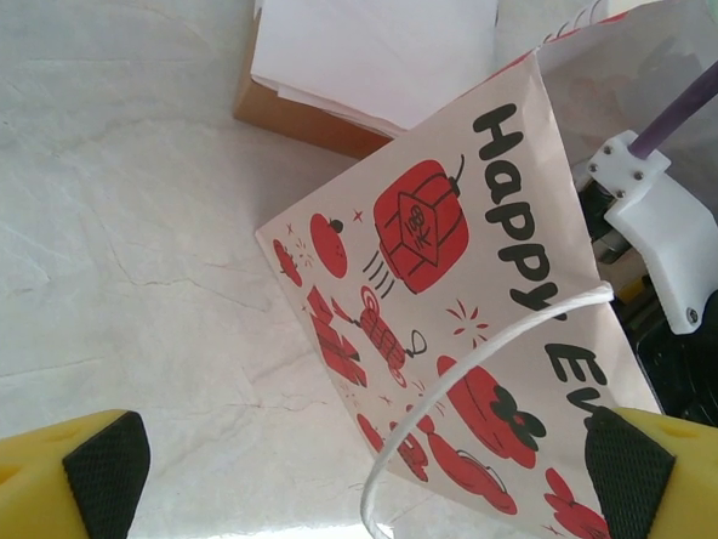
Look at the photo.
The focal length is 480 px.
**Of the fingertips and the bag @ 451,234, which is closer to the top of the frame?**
the bag @ 451,234

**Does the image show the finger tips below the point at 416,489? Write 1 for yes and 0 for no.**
0

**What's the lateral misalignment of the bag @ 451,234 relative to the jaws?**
3.2 cm right

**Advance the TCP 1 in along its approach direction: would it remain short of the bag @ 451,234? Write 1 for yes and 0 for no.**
1

